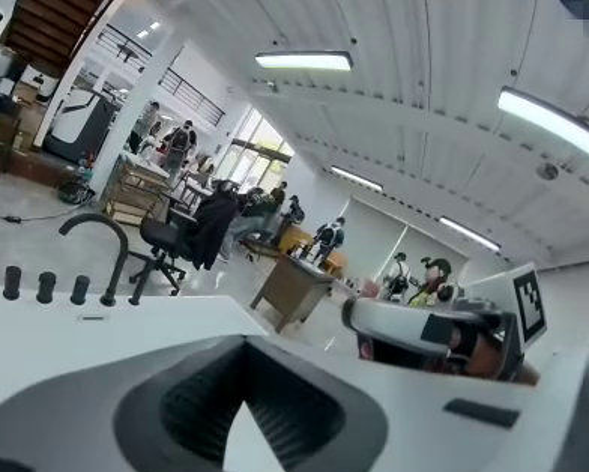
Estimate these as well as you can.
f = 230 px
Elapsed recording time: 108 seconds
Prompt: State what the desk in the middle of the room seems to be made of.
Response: The desk seems to be made of brown wood.

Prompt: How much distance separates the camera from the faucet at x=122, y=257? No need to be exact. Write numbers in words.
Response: Fifty-three centimetres

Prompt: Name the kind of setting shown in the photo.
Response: A large indoor workshop or open workspace

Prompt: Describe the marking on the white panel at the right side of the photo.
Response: It has a black square marker with a blocky white pattern inside, like a fiducial tag.

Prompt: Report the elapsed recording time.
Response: 108 seconds

